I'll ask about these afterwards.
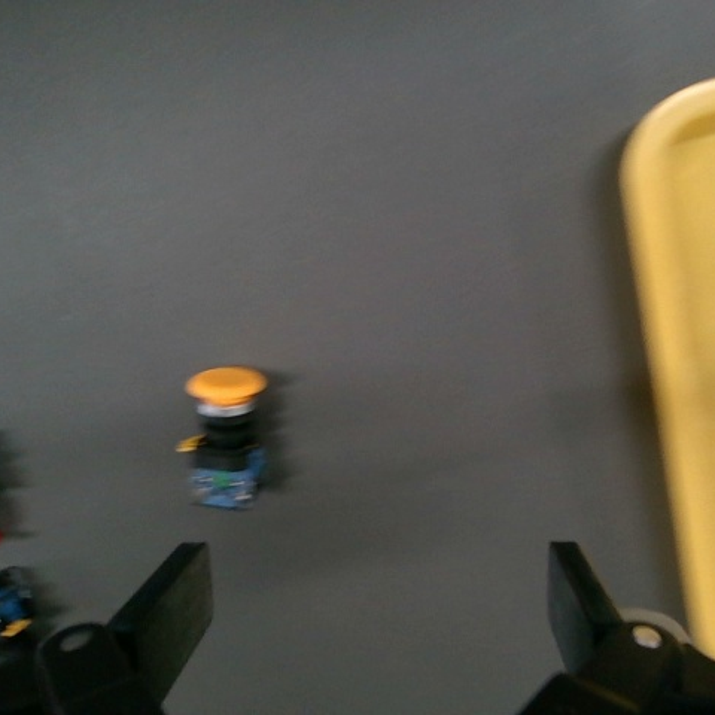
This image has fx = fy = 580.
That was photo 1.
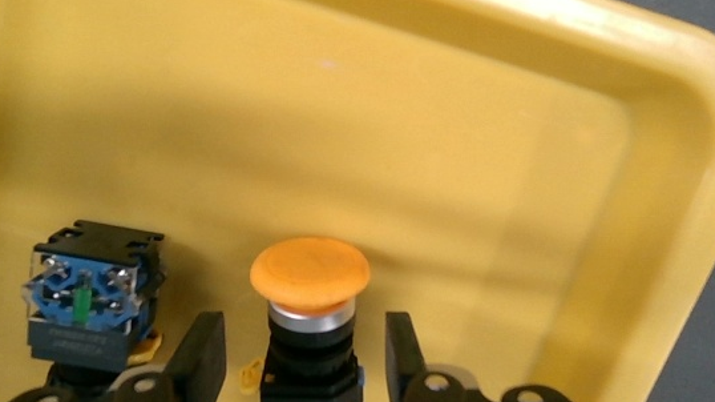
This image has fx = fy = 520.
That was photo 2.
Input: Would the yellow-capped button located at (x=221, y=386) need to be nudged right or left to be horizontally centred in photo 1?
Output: right
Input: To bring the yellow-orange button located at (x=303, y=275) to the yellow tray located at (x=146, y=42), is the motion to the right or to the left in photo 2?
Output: left
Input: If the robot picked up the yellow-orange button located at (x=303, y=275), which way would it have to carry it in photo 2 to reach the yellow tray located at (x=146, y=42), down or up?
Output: up
